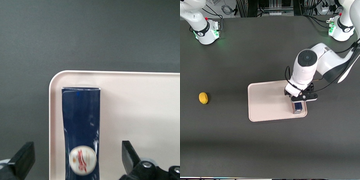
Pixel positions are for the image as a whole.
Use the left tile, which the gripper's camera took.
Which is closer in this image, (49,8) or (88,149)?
(88,149)

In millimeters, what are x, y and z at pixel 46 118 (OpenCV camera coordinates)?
(-81, 54, 279)

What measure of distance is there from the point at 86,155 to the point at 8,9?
0.286m

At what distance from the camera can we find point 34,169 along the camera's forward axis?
0.284 meters

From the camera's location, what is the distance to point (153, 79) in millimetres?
272

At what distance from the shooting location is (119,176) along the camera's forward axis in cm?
27.9

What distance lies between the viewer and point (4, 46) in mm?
275

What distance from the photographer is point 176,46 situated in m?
0.276

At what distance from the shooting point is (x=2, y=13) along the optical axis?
10.74 inches

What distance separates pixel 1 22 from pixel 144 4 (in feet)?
0.866

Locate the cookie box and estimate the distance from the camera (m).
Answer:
[81, 118], 0.214 m

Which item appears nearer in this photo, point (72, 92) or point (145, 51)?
point (72, 92)

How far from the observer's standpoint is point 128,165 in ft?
0.396

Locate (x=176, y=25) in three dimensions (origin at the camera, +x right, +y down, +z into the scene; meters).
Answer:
(0.158, -0.117, 0.276)

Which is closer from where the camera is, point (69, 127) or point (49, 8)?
point (69, 127)

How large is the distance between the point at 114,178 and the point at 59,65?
23.5cm

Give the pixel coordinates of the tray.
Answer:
(157,106)

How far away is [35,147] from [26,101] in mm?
90

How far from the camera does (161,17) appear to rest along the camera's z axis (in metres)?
0.275
